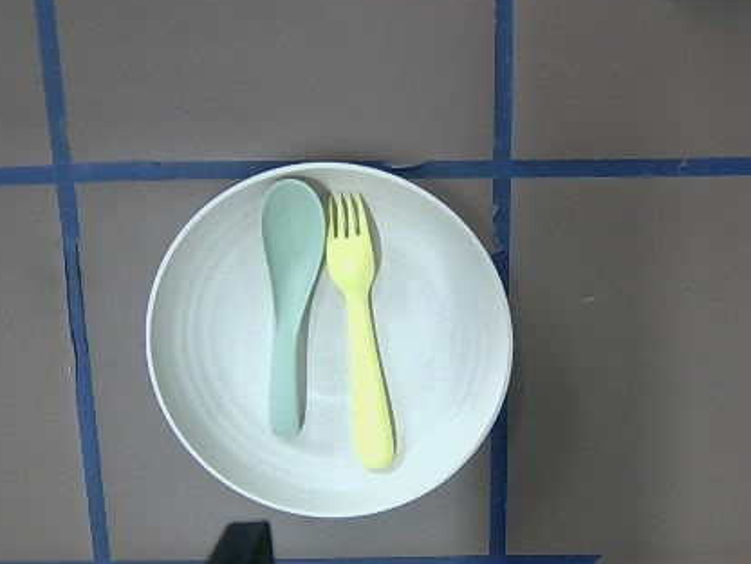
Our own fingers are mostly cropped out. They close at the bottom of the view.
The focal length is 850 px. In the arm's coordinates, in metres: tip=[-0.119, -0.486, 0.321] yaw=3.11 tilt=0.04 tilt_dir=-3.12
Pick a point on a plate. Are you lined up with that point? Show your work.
Plate: at (439, 297)
Going straight down, the gripper lands at: (473, 291)
Offset right in the image: about -0.019 m
Offset up in the image: about -0.005 m
Image right, in the arm's axes = (cos(yaw), sin(yaw)) = (cos(3.11), sin(3.11)) = (-1.000, 0.032)
Image up, in the arm's axes = (-sin(yaw), cos(yaw)) = (-0.032, -1.000)
Move = offset right * image right + offset up * image up = -0.019 * (-1.000, 0.032) + (-0.005) * (-0.032, -1.000) = (0.019, 0.004) m
New position = tip + move = (-0.119, -0.486) + (0.019, 0.004) = (-0.100, -0.482) m
Length of the move = sqrt(0.019^2 + 0.004^2) = 0.019 m
Lined up (within 0.02 m)? 0.019 < 0.02, so yes
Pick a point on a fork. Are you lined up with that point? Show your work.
Fork: at (351, 264)
Going straight down, the gripper lands at: (473, 291)
Offset right in the image: about -0.066 m
Offset up in the image: about 0.016 m
Image right, in the arm's axes = (cos(yaw), sin(yaw)) = (cos(3.11), sin(3.11)) = (-1.000, 0.032)
Image up, in the arm's axes = (-sin(yaw), cos(yaw)) = (-0.032, -1.000)
Move = offset right * image right + offset up * image up = -0.066 * (-1.000, 0.032) + 0.016 * (-0.032, -1.000) = (0.065, -0.018) m
New position = tip + move = (-0.119, -0.486) + (0.065, -0.018) = (-0.054, -0.504) m
Length of the move = sqrt(0.065^2 + (-0.018)^2) = 0.067 m
Lined up (within 0.02 m)? 0.067 >= 0.02, so no
